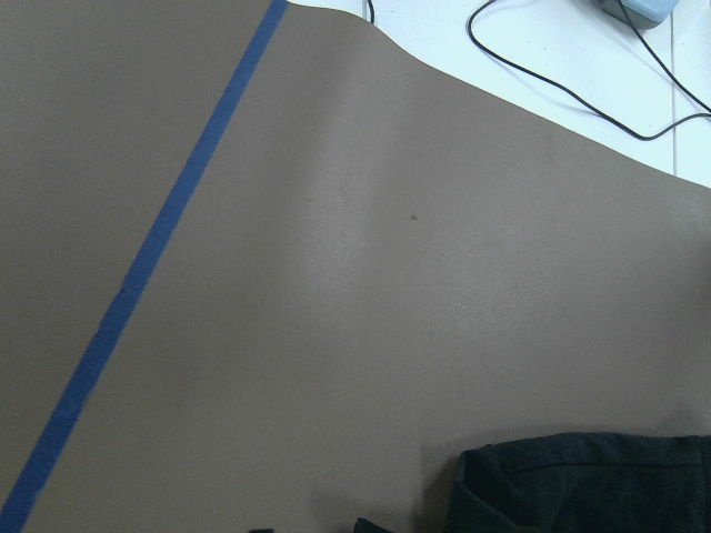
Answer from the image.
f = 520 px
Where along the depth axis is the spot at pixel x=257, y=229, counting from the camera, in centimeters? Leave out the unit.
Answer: 26.6
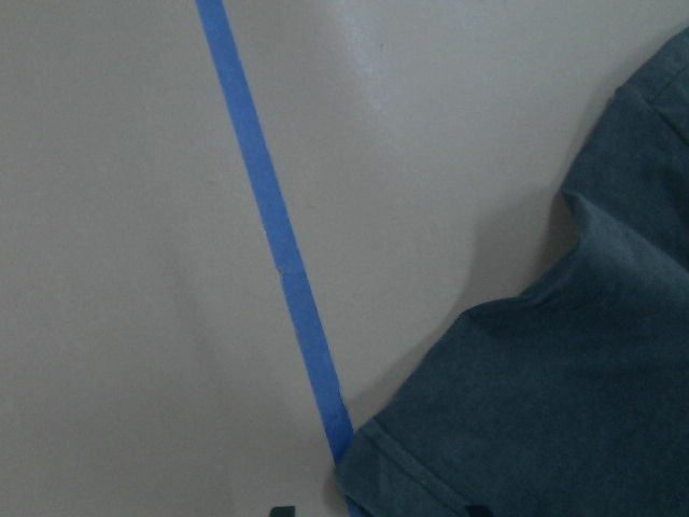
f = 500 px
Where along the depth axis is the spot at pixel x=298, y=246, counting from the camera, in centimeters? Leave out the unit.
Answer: 18.9
